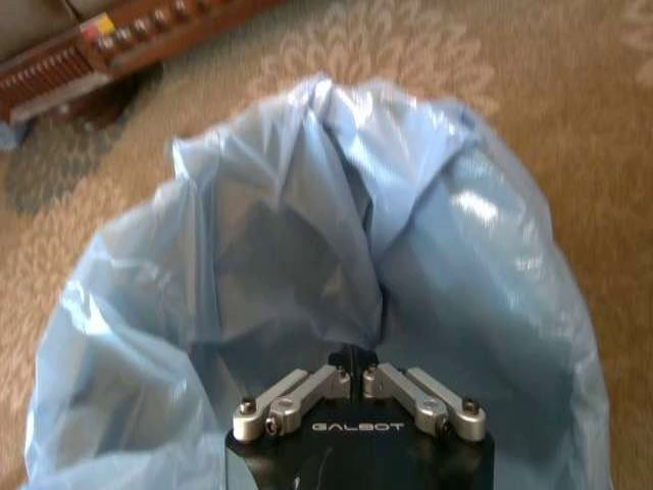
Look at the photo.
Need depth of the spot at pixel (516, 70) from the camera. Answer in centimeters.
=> Its depth is about 47 centimeters.
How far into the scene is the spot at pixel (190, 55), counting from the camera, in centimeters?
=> Roughly 72 centimeters from the viewpoint.
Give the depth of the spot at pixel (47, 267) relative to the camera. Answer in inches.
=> 24 inches.
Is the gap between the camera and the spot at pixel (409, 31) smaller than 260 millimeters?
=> no
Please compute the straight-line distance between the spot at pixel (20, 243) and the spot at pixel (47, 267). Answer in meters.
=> It comes to 0.12 meters.
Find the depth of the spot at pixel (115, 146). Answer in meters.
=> The spot at pixel (115, 146) sits about 0.69 meters away.
